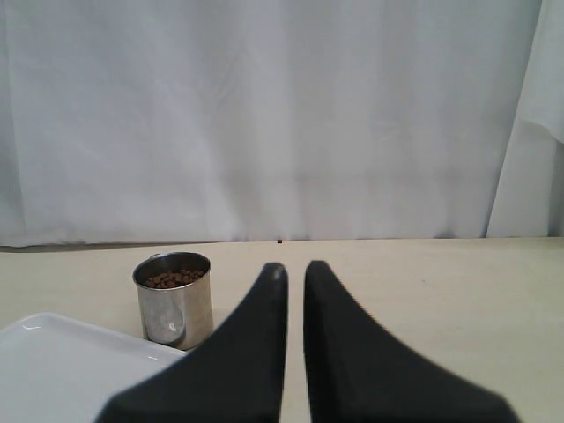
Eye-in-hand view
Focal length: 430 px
- Work out how far the spot at pixel (87, 89) is from the spot at pixel (149, 374).
A) 0.427m
B) 0.251m
- A
- Along the viewing direction, how far away is the spot at pixel (487, 277)?
A) 0.377m
B) 0.963m
C) 0.602m
D) 1.540m
- C
- Tell me whether the spot at pixel (87, 89) is closer to the camera than the spot at pixel (149, 374).
A) Yes
B) No
- B
- Does the spot at pixel (353, 77) lie beyond 0.3m of the camera?
A) Yes
B) No
- A
